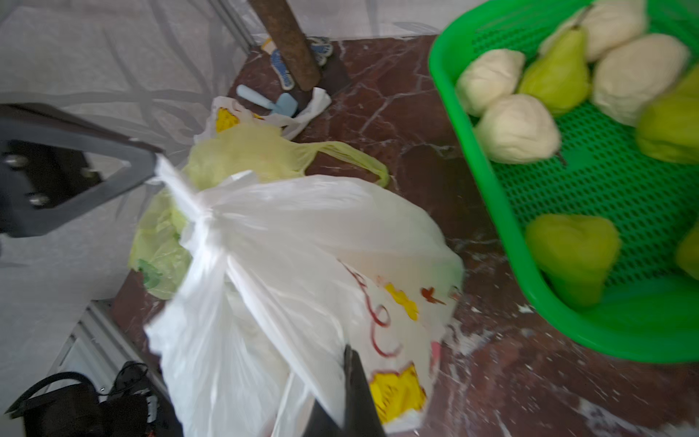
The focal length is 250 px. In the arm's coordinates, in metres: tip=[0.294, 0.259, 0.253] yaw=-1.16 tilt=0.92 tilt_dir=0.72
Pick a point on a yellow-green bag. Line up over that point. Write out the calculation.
Yellow-green bag: pixel (251, 146)
Spot straight below the gripper: (342, 360)
Offset right in the image ≈ -0.200 m
Offset up in the image ≈ 0.246 m
Image right, in the arm's axes = (cos(yaw), sin(yaw)) = (cos(-1.16), sin(-1.16)) = (0.399, -0.917)
Image up, in the arm's axes = (-sin(yaw), cos(yaw)) = (0.917, 0.399)
Move = offset right × image right + offset up × image up = -0.200 × (0.399, -0.917) + 0.246 × (0.917, 0.399) = (0.146, 0.282) m
Goal = tip + move = (0.294, 0.259) + (0.146, 0.282) = (0.440, 0.541) m
Length of the move = √(0.146² + 0.282²) = 0.318 m
Lined up already (within 0.02 m)? 0.318 ≥ 0.02, so no
